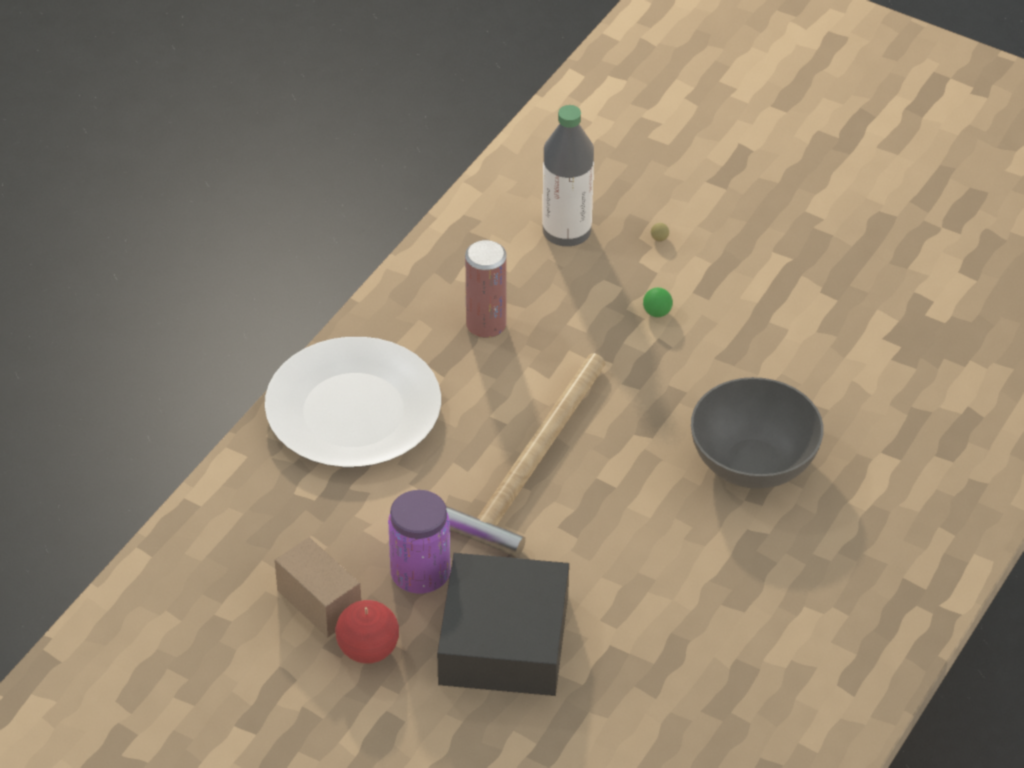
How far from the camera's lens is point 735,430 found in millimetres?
3539

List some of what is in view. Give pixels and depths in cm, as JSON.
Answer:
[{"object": "jar", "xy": [419, 541], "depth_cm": 329.5}, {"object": "box", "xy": [316, 584], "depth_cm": 330.2}]

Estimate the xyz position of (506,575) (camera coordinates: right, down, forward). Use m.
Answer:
(-0.007, 0.226, 3.309)

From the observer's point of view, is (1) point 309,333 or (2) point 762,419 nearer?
(2) point 762,419

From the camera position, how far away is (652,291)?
3.665 metres

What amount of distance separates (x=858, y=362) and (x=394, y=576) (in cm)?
69.8

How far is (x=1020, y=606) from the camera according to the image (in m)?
4.154

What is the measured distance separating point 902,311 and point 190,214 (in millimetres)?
1483

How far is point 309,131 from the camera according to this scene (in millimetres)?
4860

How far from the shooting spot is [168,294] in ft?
15.056

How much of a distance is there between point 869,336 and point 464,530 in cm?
63.0

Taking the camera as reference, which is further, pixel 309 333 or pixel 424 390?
pixel 309 333

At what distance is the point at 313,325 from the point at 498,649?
1.402 meters

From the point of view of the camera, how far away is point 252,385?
445.2cm

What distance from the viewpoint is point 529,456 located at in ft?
11.437

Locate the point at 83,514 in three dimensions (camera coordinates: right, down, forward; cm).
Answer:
(-65.4, 19.9, 426.9)

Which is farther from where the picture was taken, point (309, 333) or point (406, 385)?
point (309, 333)

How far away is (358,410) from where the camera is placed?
3.566 meters
